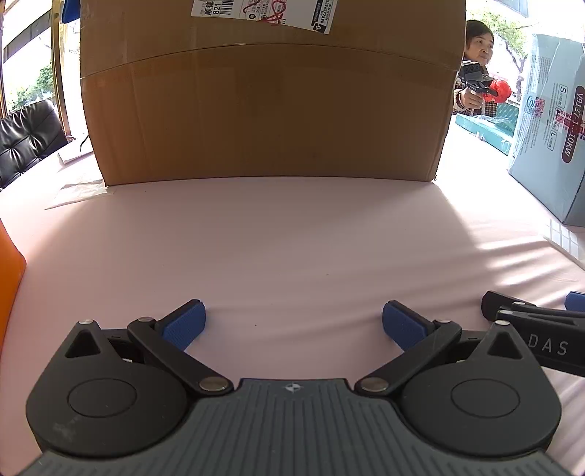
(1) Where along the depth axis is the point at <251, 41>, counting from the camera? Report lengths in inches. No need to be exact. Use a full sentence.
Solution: The point at <251, 41> sits 8in from the camera.
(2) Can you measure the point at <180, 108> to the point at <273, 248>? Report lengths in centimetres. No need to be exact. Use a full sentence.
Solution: The point at <180, 108> and the point at <273, 248> sit about 18cm from each other.
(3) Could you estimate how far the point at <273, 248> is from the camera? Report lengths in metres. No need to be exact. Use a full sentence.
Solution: The point at <273, 248> has a depth from the camera of 0.22m.
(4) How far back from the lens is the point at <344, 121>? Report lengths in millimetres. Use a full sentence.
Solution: The depth of the point at <344, 121> is 276mm.
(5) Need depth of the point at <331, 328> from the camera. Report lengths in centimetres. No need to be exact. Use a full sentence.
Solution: The point at <331, 328> has a depth from the camera of 16cm.
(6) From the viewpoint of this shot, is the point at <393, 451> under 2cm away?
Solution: no
